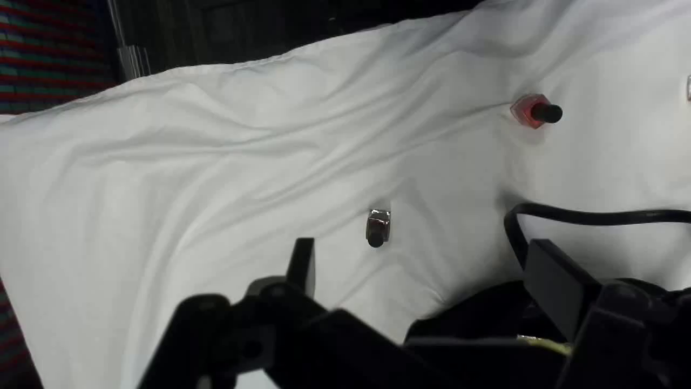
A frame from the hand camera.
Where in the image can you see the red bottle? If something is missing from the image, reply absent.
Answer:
(527, 111)
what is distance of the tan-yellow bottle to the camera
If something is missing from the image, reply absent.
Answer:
absent
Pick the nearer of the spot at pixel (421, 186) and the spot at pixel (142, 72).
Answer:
the spot at pixel (421, 186)
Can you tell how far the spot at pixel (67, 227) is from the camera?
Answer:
~56.7 cm
